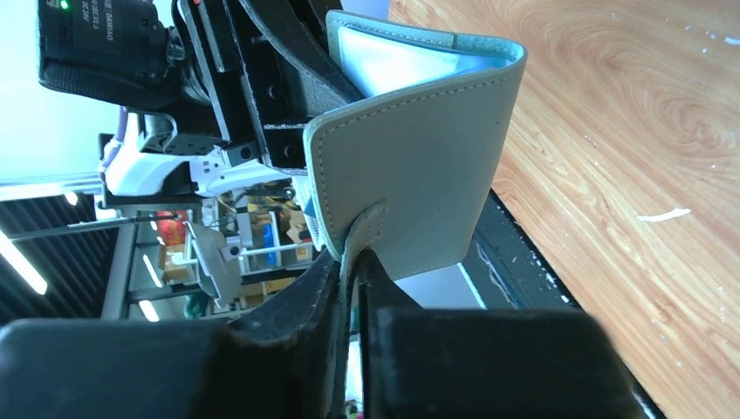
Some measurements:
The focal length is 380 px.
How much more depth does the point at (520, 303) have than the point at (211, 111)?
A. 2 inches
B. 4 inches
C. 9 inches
B
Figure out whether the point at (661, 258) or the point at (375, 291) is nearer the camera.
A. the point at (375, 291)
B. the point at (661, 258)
A
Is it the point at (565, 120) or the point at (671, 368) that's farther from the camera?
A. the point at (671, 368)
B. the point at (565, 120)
B
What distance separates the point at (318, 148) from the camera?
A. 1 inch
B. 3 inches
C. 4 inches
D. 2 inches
C
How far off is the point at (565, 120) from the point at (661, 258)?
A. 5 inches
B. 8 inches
A
